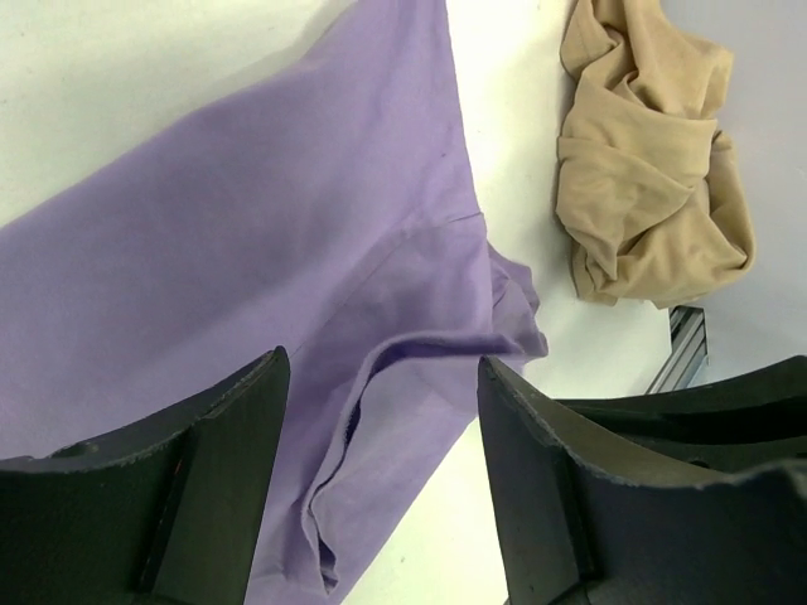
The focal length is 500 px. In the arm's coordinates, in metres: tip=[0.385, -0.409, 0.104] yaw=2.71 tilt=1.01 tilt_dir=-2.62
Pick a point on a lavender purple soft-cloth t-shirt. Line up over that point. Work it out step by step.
Lavender purple soft-cloth t-shirt: pixel (300, 214)
Where the gripper would land: (255, 328)
Offset right in the picture ≈ 0.021 m
Offset up in the picture ≈ 0.049 m
Picture right, in the arm's axes = (cos(yaw), sin(yaw)) = (cos(2.71), sin(2.71)) = (-0.908, 0.418)
Picture up, in the arm's axes = (-sin(yaw), cos(yaw)) = (-0.418, -0.908)
Move = offset right × picture right + offset up × picture up = 0.021 × (-0.908, 0.418) + 0.049 × (-0.418, -0.908) = (-0.040, -0.036) m
Target = tip + move = (0.385, -0.409) + (-0.040, -0.036) = (0.345, -0.445) m
Distance to move = √((-0.040)² + (-0.036)²) = 0.054 m
Lined up before moving (within 0.02 m)? 0.054 ≥ 0.02, so no
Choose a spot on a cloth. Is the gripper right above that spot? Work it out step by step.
Cloth: pixel (651, 201)
Where the gripper would land: (255, 328)
Offset right in the picture ≈ 0.286 m
Offset up in the picture ≈ 0.071 m
Picture right, in the arm's axes = (cos(yaw), sin(yaw)) = (cos(2.71), sin(2.71)) = (-0.908, 0.418)
Picture up, in the arm's axes = (-sin(yaw), cos(yaw)) = (-0.418, -0.908)
Move = offset right × picture right + offset up × picture up = 0.286 × (-0.908, 0.418) + 0.071 × (-0.418, -0.908) = (-0.289, 0.055) m
Target = tip + move = (0.385, -0.409) + (-0.289, 0.055) = (0.096, -0.354) m
Distance to move = √((-0.289)² + 0.055²) = 0.294 m
Lined up (within 0.02 m)? 0.294 ≥ 0.02, so no
